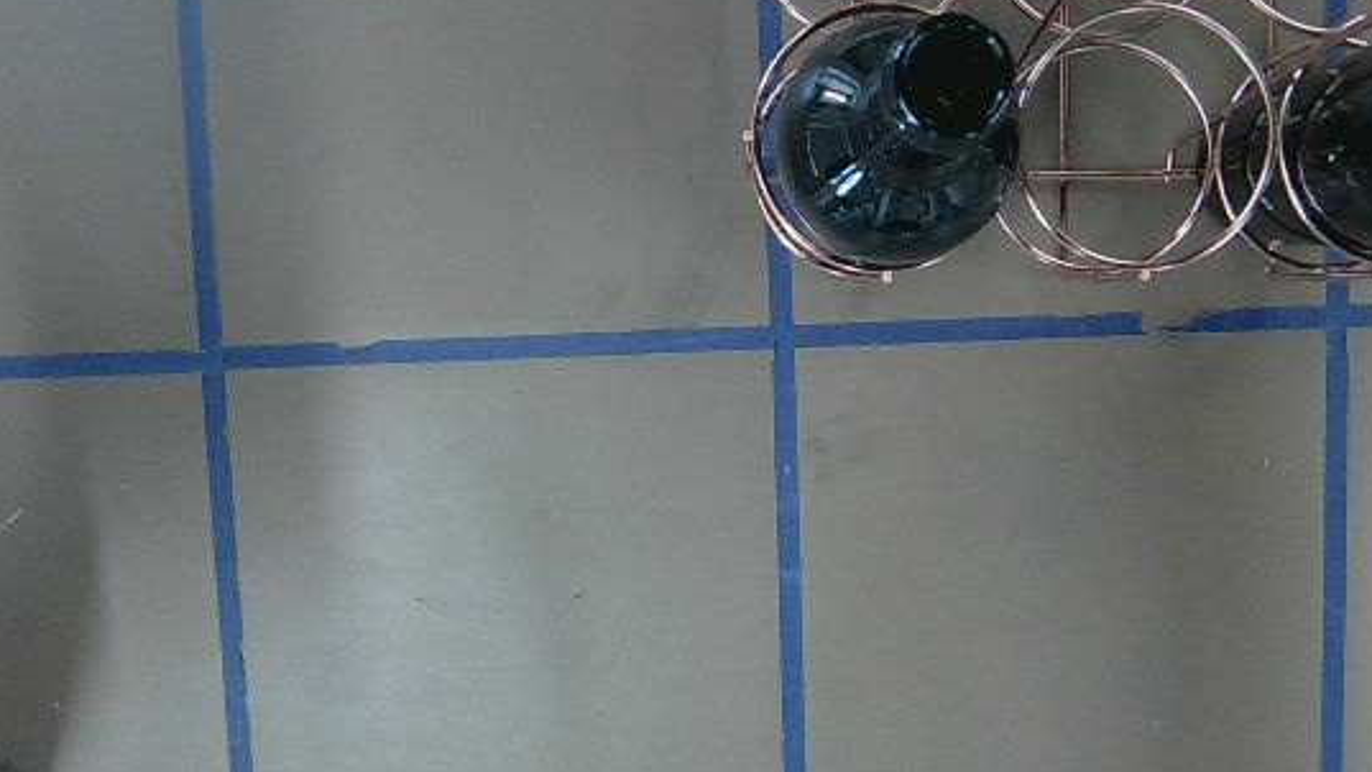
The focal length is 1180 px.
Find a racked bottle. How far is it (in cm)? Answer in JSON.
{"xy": [895, 121], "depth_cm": 25.1}
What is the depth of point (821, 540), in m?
0.513
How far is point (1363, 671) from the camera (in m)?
0.519
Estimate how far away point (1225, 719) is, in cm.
52.1
